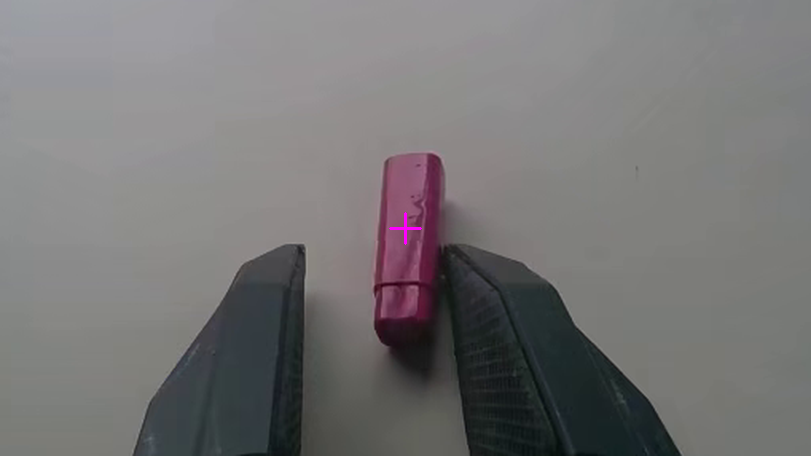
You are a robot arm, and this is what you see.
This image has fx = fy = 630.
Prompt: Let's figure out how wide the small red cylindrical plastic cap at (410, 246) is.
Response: 1.0cm.

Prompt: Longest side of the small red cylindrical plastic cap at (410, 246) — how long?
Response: 3.4cm.

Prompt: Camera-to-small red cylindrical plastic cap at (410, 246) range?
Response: 10.2cm.

